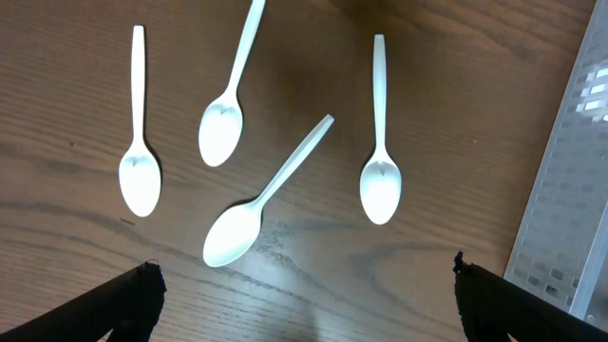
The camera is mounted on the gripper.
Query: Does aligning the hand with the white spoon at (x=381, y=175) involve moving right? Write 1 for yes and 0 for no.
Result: 1
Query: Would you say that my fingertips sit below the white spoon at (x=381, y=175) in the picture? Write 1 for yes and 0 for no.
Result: 1
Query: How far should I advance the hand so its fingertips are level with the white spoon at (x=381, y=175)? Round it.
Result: Roughly 0.18 metres
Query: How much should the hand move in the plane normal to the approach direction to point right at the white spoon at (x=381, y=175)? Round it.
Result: Right 0.07 metres and down 0.05 metres
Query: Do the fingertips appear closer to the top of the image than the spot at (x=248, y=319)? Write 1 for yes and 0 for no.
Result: 1
